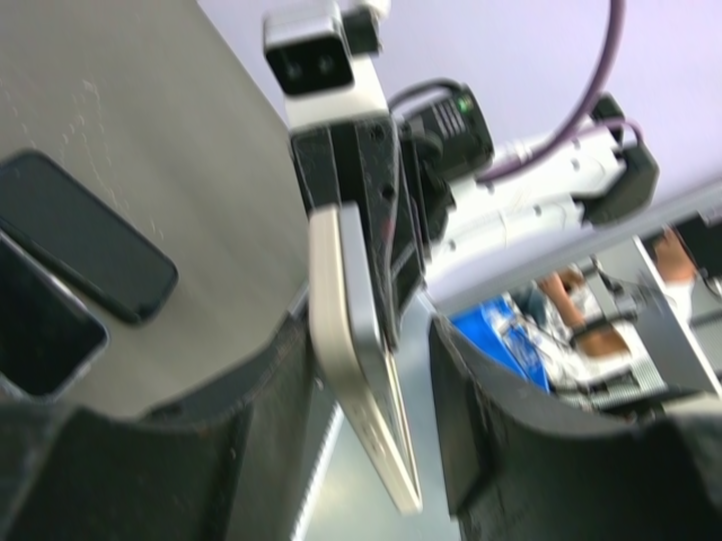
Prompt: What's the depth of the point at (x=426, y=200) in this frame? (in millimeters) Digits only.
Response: 368

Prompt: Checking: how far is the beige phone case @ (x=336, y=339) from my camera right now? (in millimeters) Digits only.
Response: 126

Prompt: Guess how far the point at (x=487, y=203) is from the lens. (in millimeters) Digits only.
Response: 405

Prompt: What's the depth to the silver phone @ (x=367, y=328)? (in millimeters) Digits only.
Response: 126

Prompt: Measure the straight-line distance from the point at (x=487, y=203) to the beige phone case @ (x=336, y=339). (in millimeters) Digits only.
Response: 315

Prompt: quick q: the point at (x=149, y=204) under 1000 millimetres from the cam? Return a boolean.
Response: true

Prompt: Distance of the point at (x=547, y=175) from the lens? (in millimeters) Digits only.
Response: 403

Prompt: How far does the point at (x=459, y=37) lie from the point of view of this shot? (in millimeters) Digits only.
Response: 680

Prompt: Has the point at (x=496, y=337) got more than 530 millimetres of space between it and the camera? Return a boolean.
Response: true

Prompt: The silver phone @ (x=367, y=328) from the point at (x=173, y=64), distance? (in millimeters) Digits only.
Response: 571

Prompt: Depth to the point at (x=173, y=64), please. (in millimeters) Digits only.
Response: 557

